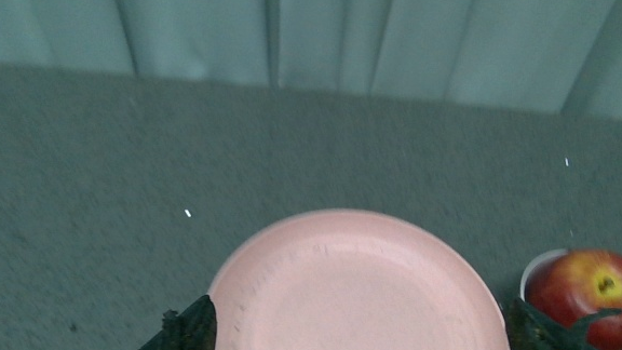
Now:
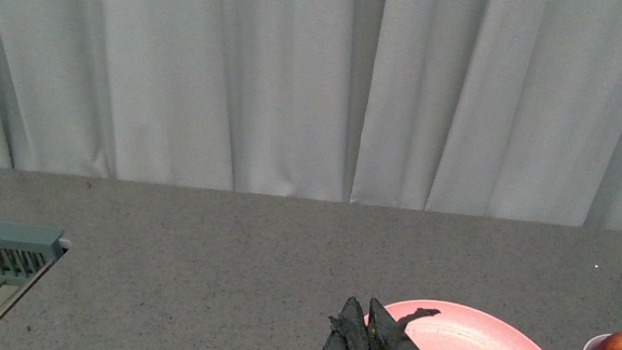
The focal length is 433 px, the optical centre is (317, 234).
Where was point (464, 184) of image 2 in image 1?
[417, 59]
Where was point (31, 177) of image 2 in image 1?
out of view
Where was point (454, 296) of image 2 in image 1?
[386, 202]
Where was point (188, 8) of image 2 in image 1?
out of view
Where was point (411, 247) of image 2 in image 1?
[345, 142]
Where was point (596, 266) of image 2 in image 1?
[566, 162]
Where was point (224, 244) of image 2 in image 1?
[109, 143]
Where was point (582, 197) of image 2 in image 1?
[562, 75]
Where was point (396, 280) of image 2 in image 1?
[319, 183]
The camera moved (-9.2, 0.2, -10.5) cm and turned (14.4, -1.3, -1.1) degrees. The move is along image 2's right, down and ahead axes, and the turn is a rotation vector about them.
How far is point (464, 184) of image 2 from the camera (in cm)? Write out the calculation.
Same point in image 1: (417, 59)
Lens distortion: small
Corrected for the turn = (417, 59) rotated by (-14.4, 1.3, 1.1) degrees = (423, 177)
Parallax in x = 423 - 464 = -41 px
Pixels from centre = 423 - 317 = 106 px
Depth = (focal length × move right - pixels from centre × move ahead) / parallax = (433 × (-9.2) - 106 × (-10.5)) / (-41) = (-3983.6 - (-1113)) / (-41) = -2870.6 / (-41) = 70.0 cm
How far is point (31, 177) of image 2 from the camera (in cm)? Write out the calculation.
Same point in image 1: out of view, so can't triangulate
Depth by eye ≈ 73.2 cm
